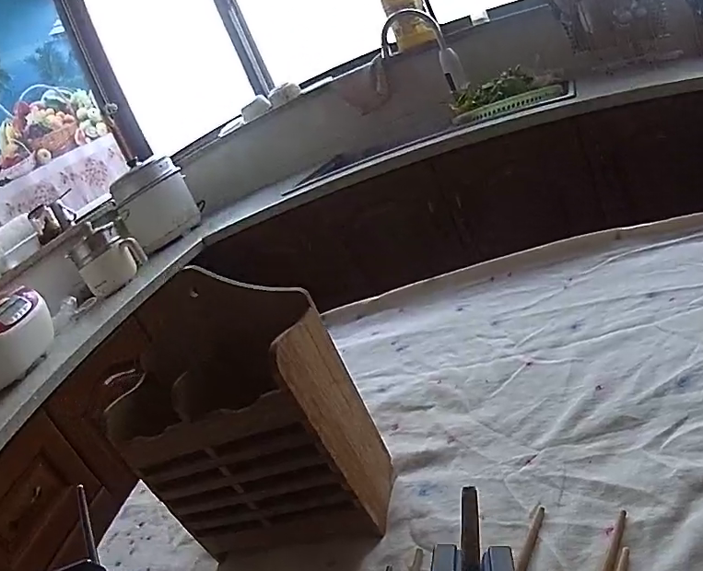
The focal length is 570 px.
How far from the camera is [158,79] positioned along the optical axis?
7.567 feet

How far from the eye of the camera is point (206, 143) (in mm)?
2316

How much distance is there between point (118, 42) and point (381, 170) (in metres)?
1.70

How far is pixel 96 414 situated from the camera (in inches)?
46.47

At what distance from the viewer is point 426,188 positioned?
1.36m

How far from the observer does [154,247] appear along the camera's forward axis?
6.246ft

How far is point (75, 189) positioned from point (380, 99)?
1.24 meters

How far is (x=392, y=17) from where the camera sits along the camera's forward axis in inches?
63.35

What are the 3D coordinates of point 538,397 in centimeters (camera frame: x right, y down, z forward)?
(13.0, 7.6, 37.4)

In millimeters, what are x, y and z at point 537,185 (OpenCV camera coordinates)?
(418, -244, 1260)

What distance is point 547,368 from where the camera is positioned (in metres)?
0.40

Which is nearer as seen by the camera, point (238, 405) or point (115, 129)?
point (238, 405)

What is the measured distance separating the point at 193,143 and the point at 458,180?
1428 millimetres

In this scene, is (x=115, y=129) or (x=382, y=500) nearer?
(x=382, y=500)

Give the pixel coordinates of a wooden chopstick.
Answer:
(472, 548)

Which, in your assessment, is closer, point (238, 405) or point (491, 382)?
point (238, 405)

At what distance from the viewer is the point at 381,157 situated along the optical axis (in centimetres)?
141.2

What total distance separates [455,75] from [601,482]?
152.9 cm
